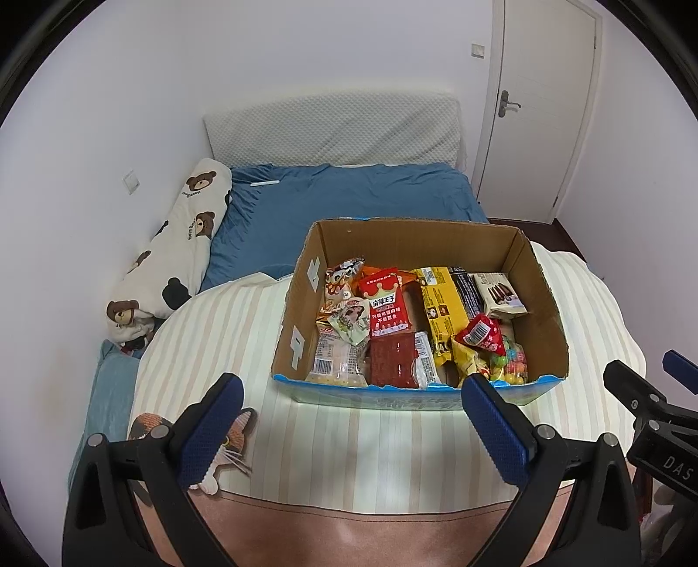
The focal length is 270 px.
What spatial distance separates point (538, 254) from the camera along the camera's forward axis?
1.467 ft

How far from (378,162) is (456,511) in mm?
1651

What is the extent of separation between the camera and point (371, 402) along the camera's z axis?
29.7cm

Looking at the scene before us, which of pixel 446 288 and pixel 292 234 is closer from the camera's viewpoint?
pixel 446 288

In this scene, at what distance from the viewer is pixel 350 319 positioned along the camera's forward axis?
35.6 cm

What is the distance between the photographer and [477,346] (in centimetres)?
32.1

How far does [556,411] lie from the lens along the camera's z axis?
275 millimetres

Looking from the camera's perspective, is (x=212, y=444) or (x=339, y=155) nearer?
(x=212, y=444)

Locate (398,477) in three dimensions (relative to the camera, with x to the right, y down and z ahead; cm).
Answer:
(5.8, 22.8, 27.4)

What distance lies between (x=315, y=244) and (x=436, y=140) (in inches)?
54.29

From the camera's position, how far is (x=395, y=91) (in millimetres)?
1151

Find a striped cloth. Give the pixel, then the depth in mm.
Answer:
(244,349), 378 mm

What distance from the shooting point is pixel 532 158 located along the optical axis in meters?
1.40

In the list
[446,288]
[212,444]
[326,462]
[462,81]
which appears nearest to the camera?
[212,444]

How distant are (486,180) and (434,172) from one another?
57.7cm

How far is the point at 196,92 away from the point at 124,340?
1.44 m

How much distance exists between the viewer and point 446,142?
1.35 m

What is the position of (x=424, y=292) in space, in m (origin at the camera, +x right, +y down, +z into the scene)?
(0.107, -0.003, 0.385)
